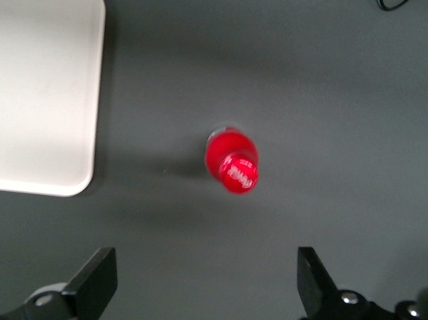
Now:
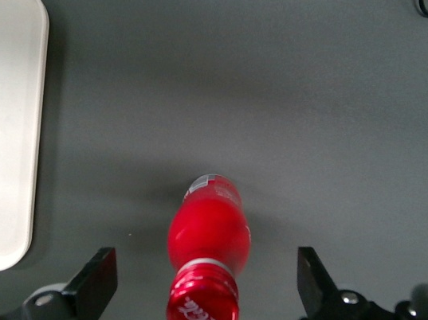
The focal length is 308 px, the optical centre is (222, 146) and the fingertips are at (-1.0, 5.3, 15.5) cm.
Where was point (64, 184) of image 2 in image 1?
[116, 133]
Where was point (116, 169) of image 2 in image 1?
[155, 122]
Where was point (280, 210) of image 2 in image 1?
[276, 152]
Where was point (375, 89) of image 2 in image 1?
[347, 64]
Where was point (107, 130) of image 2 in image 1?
[148, 92]
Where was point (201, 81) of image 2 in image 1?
[218, 57]
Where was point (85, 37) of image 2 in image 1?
[132, 22]
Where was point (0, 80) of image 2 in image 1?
[68, 54]
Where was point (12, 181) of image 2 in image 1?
[77, 131]
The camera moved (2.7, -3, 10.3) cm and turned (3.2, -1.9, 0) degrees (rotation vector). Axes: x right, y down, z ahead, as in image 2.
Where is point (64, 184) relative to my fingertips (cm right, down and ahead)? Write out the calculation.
In image 1: (116, 133)
Lens distortion: small
Corrected for the turn = (116, 133) rotated by (-3.2, 1.9, 0) degrees = (127, 150)
Shift in x = 127 − 64 = 63 px
Pixels from centre = 127 − 222 = -95 px
Depth = (focal length × move right − pixels from centre × move ahead) ÷ shift = (308 × 2.7 − (-95) × 10.3) ÷ 63 = (831.6 − (-978.5)) ÷ 63 = 1810.1 ÷ 63 = 28.7 cm
Right of the camera = (x − centre x) × depth ÷ focal length = (64 − 222) × 28.7 ÷ 308 = -14.7 cm
Down from the camera = (y − centre y) × depth ÷ focal length = (184 − 146) × 28.7 ÷ 308 = 3.5 cm
From the fingertips = (right, down, depth) − fingertips = (-14.7, 3.5, 28.7) − (-1.0, 5.3, 15.5) = (-13.7, -1.8, 13.2) cm
If I closed now, would that point be between the fingertips? no
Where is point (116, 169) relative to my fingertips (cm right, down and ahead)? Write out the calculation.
In image 1: (155, 122)
Lens distortion: small
Corrected for the turn = (155, 122) rotated by (-3.2, 1.9, 0) degrees = (166, 139)
Shift in x = 166 − 116 = 50 px
Pixels from centre = 166 − 222 = -56 px
Depth = (focal length × move right − pixels from centre × move ahead) ÷ shift = (308 × 2.7 − (-56) × 10.3) ÷ 50 = (831.6 − (-576.8)) ÷ 50 = 1408.4 ÷ 50 = 28.2 cm
Right of the camera = (x − centre x) × depth ÷ focal length = (116 − 222) × 28.2 ÷ 308 = -9.7 cm
Down from the camera = (y − centre y) × depth ÷ focal length = (169 − 146) × 28.2 ÷ 308 = 2.1 cm
From the fingertips = (right, down, depth) − fingertips = (-9.7, 2.1, 28.2) − (-1.0, 5.3, 15.5) = (-8.7, -3.2, 12.7) cm
If I closed now, would that point be between the fingertips? no
